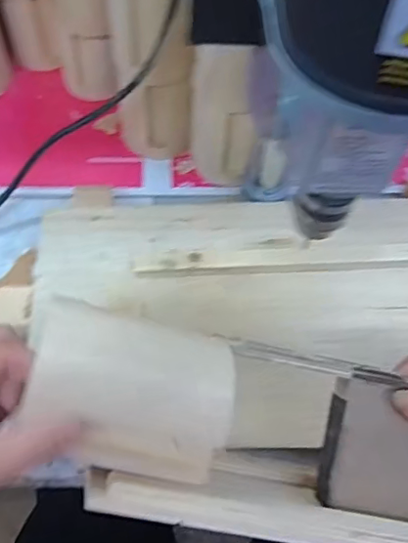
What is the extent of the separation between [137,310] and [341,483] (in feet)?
0.642

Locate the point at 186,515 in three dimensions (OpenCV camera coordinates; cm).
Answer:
(-1.0, 11.9, 28.7)

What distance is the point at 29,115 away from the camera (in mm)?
589

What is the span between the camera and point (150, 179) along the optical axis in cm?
55.5

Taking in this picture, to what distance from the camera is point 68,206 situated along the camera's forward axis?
49.9cm

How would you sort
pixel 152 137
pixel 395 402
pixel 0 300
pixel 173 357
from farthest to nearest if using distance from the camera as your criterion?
pixel 152 137 → pixel 0 300 → pixel 395 402 → pixel 173 357

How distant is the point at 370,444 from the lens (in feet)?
1.073

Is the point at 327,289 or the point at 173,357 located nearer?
the point at 173,357

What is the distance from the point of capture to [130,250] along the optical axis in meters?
0.471

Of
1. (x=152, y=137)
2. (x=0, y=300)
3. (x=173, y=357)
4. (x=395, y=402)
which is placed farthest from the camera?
(x=152, y=137)

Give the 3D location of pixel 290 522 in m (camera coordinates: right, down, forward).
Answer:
(0.042, 0.126, 0.301)

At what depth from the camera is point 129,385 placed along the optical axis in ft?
0.902

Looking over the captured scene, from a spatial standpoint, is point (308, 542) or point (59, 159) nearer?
point (308, 542)

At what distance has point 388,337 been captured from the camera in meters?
0.469

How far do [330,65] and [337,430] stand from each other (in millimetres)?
211

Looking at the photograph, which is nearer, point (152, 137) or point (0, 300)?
point (0, 300)

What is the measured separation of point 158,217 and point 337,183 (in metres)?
0.243

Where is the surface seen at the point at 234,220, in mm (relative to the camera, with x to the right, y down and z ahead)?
(26, -48, 506)

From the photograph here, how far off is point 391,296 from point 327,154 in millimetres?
245

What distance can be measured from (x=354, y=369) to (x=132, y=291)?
194mm

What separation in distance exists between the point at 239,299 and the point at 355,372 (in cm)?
16.2

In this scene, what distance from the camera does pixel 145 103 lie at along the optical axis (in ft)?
1.657

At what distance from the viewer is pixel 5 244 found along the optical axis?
0.508m
